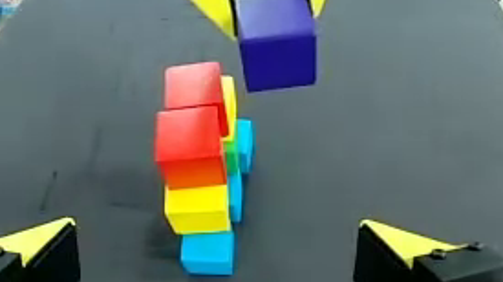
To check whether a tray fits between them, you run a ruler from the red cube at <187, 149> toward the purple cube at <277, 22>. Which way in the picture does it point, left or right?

right

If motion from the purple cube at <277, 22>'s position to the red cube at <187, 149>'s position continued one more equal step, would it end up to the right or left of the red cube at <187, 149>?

left

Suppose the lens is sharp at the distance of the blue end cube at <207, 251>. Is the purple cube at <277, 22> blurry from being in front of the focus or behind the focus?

in front of the focus

